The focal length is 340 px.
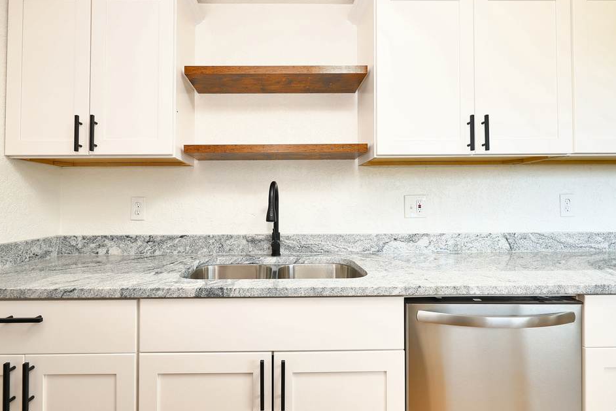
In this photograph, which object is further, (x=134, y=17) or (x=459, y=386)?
(x=134, y=17)

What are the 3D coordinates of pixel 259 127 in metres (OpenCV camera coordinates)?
(-0.25, -0.40, 1.77)

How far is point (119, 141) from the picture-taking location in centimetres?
140

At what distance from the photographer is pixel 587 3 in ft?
4.72

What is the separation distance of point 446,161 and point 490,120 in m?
0.29

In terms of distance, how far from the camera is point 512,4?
144cm

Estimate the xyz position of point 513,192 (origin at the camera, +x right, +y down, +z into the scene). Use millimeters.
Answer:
(1068, -68, 1778)

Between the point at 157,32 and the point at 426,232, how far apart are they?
1535mm

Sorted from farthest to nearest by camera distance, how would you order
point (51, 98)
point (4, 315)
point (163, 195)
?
1. point (163, 195)
2. point (51, 98)
3. point (4, 315)

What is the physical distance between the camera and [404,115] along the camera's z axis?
1.43 m

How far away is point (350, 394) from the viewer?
1087 millimetres

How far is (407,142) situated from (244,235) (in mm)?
898

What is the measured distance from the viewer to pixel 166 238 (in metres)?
1.72

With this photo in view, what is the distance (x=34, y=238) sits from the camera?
156cm

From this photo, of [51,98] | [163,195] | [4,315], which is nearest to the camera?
[4,315]

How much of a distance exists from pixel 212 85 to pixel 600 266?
1.83 metres

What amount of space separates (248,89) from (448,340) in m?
1.39

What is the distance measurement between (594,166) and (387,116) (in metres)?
1.22

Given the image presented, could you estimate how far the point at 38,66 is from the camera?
1.39m

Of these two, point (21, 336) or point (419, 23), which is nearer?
point (21, 336)

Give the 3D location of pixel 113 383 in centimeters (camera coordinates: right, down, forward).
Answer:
(-61, 56, 108)

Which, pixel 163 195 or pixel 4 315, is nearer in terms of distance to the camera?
pixel 4 315

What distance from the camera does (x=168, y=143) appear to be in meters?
1.42
